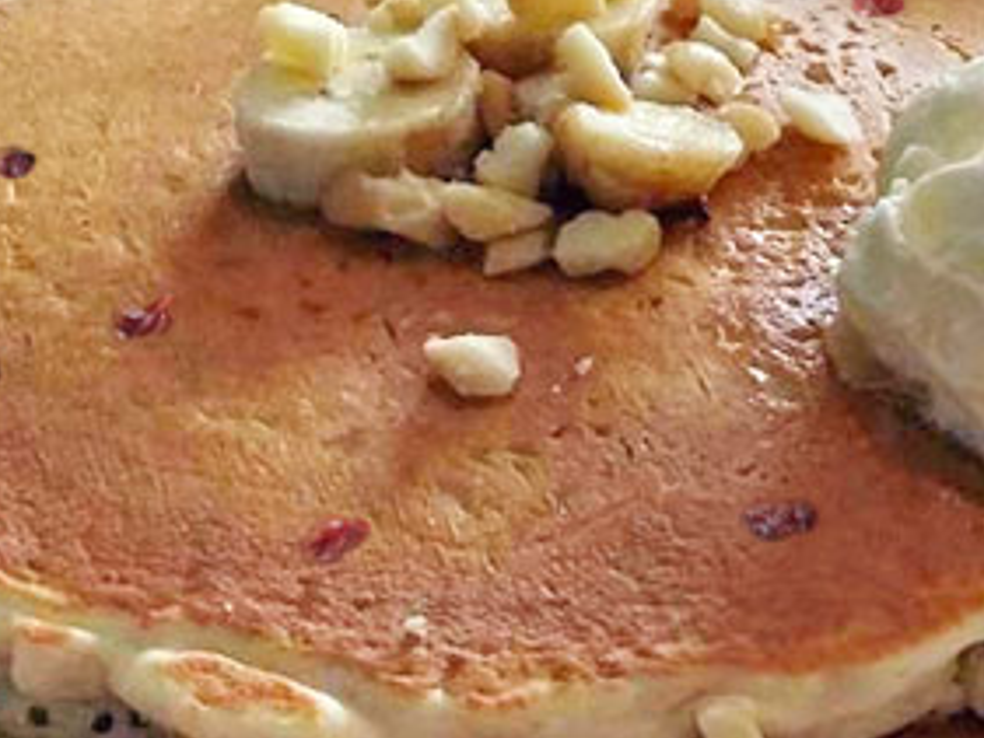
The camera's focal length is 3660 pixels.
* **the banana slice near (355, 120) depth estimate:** 41.1 centimeters
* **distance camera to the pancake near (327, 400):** 39.0 centimeters
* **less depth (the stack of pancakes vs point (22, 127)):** The stack of pancakes
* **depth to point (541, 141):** 40.9 centimeters
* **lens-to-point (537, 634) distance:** 36.6 centimeters
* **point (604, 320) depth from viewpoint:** 39.8 centimeters
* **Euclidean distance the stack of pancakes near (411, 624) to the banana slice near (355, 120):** 7.2 centimeters
